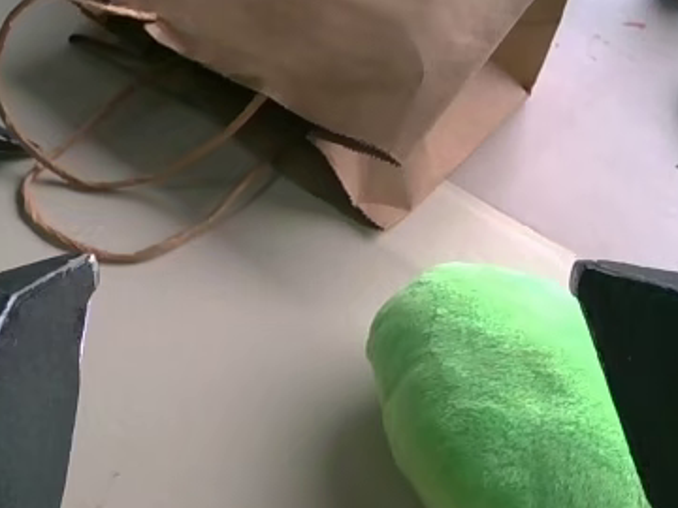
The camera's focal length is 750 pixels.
Question: If you stretched a string from pixel (407, 247) straight to pixel (23, 437), how long would it be? No need to be exact. Spell it out.
Answer: Two hundred forty millimetres.

Question: Check whether the distance from the camera to pixel (443, 322) exceeds 100 millimetres.
Answer: Yes.

Question: Which has the lower depth value, pixel (422, 349) or pixel (407, 247)?
Answer: Pixel (422, 349).

Question: Compare the depth of pixel (44, 268) and pixel (326, 375). Which is farther?
Answer: Pixel (326, 375).

Question: What depth would a depth sensor at the camera report for pixel (622, 49)? No need to be exact. Spell it out.
Answer: Four hundred forty-four millimetres.

Question: At what distance from the camera does pixel (23, 437) appear? No need to be exact. Spell it out.
Answer: Seventy-three millimetres.

